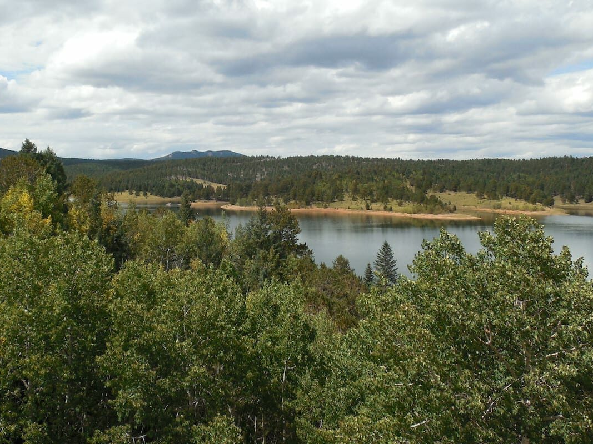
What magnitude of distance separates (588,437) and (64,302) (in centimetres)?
1374

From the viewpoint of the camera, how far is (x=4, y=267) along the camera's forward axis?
15.4 metres

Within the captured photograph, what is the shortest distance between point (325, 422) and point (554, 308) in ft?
28.6

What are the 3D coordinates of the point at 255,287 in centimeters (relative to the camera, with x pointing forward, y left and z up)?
(4582, 375, -601)

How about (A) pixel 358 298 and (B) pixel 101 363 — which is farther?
(A) pixel 358 298

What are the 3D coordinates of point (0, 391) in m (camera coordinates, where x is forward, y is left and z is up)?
(15.02, 9.25, -5.31)

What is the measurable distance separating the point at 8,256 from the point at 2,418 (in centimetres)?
509

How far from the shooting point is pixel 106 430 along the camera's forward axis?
14.1 metres

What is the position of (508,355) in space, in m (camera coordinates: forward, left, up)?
(12.76, -5.11, -3.25)

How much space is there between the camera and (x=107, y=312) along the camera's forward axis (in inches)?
630

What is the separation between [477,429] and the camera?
12.1m

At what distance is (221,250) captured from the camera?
59596mm

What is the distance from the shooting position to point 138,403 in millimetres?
13233

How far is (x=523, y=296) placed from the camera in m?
12.5

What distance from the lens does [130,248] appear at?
166 feet

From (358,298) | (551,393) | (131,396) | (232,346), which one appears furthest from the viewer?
(358,298)

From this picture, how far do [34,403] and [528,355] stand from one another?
13.4 m

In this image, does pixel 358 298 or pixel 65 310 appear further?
pixel 358 298

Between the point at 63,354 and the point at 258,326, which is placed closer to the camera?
the point at 63,354

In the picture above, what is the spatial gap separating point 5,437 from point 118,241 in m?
32.6

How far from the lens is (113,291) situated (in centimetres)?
1795

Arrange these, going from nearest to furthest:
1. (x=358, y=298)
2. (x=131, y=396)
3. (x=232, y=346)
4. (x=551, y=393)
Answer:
(x=551, y=393) → (x=131, y=396) → (x=232, y=346) → (x=358, y=298)

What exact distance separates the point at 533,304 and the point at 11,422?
15.2 metres
